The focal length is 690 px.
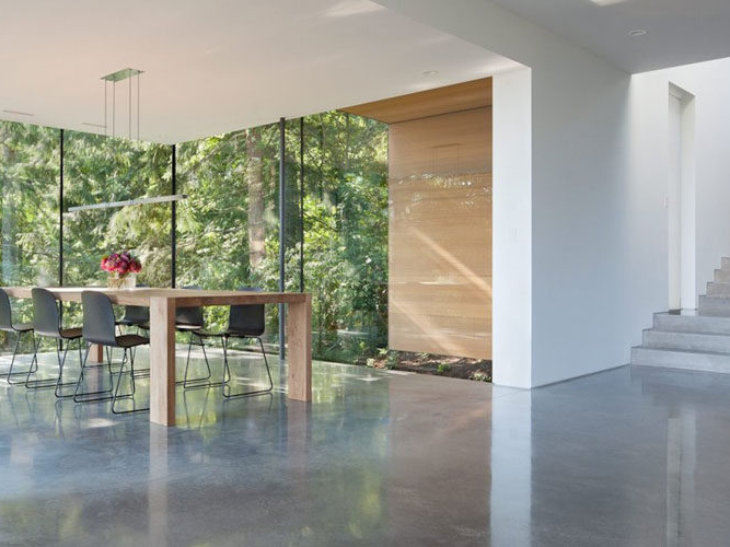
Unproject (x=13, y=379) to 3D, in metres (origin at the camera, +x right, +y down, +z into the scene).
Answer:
(-2.97, 0.89, 5.75)

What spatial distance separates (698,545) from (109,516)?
6.84 ft

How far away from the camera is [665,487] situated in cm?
298

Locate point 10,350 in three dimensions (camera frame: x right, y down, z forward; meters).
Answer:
(-3.80, 0.83, 7.28)

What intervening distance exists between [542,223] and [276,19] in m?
2.56

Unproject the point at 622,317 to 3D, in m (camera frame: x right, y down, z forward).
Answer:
(2.46, 0.42, 6.61)

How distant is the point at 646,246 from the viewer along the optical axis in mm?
7011

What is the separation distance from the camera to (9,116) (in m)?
6.97

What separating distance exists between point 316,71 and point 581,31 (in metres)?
2.12

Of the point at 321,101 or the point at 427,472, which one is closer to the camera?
the point at 427,472

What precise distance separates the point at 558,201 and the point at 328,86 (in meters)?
2.17

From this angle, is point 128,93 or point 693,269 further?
point 693,269

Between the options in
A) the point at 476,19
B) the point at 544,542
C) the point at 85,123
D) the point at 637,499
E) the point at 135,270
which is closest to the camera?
the point at 544,542

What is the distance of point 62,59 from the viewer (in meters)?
5.15

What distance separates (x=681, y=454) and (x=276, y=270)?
191 inches

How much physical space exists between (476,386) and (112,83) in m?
3.98

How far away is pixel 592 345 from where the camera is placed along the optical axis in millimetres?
6171

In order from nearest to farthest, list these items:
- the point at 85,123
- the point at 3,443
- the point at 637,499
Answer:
the point at 637,499
the point at 3,443
the point at 85,123

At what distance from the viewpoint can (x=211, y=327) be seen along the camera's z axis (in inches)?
346

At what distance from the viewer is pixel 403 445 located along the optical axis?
3.65 m

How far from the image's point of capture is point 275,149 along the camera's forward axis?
24.8 feet

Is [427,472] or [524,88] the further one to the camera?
[524,88]

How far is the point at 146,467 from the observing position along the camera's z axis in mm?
3216
